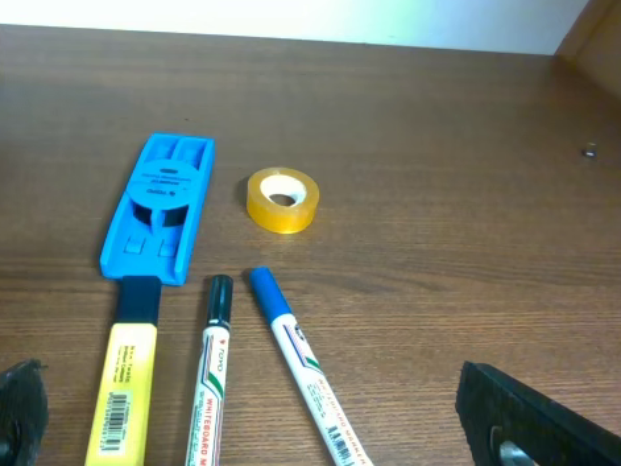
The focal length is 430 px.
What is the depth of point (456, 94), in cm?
51.2
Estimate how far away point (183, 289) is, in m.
0.274
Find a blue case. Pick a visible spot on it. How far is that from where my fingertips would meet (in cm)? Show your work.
Where the fingertips would meet: pixel (255, 384), depth ≈ 9.5 cm
Blue case: pixel (149, 242), depth ≈ 28.8 cm
Ahead = object depth - fingertip depth = 28.8 - 9.5 = 19.3 cm
Right of the fingertips ≈ -7.1 cm
Down from the fingertips ≈ -2.4 cm
Straight-line distance = √(ahead² + right² + down²) = √(19.3² + (-7.1)² + (-2.4)²) = 20.7 cm
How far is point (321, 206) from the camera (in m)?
0.345
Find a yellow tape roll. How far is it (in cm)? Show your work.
Location: (276, 181)
Edge pixels: (248, 200), (318, 200)
Apparent span = 318 - 248 = 70 px
Real span ≈ 5.2 cm
Depth = focal length × real span / apparent span = 430 × 5.2 / 70 = 31.9 cm
